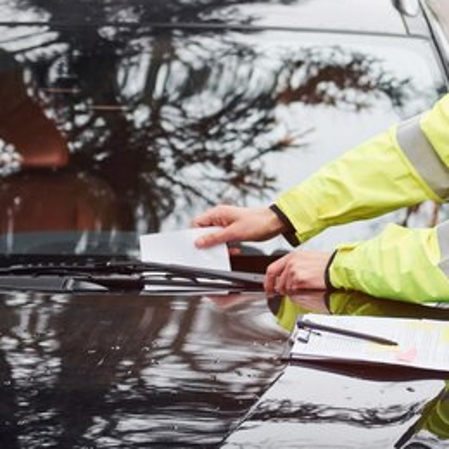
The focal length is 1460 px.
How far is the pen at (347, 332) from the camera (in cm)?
260.4
